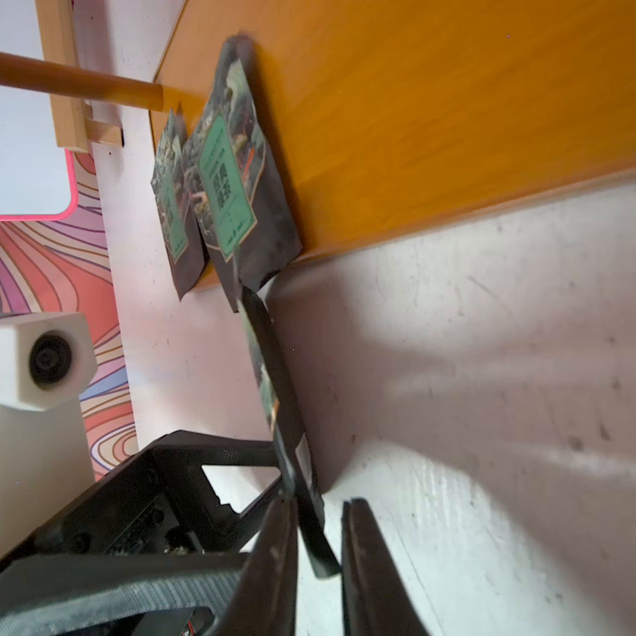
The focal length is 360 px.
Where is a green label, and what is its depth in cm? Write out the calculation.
Position in the image: (235, 221)
Edge pixels: (210, 128), (239, 242)
Span in pixels = √((239 − 210)² + (242 − 128)²) = 118 px
True span ≈ 5.0 cm
Distance from the camera = focal length × true span / span in pixels = 360 × 5.0 / 118 = 15.3 cm
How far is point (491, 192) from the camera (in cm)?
7.3
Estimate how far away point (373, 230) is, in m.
0.100
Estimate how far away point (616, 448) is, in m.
0.070
